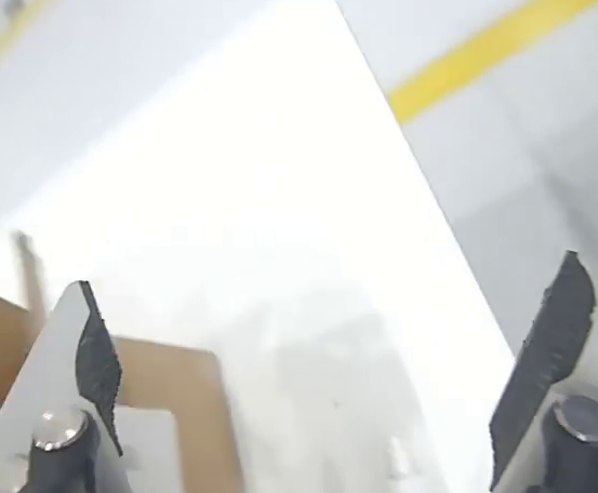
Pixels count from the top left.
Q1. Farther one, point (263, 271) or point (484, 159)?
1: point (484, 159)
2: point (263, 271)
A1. 1: point (484, 159)

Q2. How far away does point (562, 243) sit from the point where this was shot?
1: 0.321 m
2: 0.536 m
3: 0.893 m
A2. 3: 0.893 m

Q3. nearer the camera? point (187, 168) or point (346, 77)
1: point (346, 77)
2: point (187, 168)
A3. 1: point (346, 77)

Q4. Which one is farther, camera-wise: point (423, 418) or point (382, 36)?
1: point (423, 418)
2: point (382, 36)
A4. 2: point (382, 36)

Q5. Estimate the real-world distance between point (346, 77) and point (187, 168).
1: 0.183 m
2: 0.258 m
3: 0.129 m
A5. 1: 0.183 m

